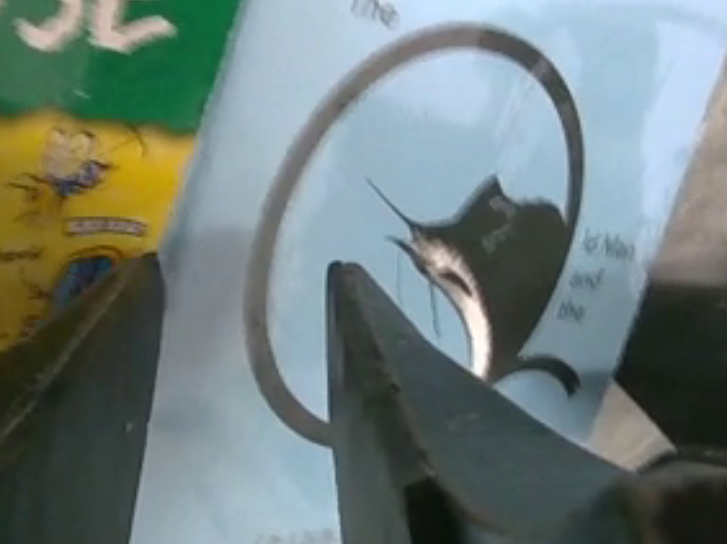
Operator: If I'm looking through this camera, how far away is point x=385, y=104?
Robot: Its depth is about 18.7 cm.
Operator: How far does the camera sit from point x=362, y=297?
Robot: It's about 12.5 cm away.
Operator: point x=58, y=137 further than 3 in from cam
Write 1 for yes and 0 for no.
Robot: 1
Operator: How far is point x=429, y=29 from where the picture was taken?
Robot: Depth: 18.8 cm.
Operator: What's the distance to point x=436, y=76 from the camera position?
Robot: That's 19.3 cm.
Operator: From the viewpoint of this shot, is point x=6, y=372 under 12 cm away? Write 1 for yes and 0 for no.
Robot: 1
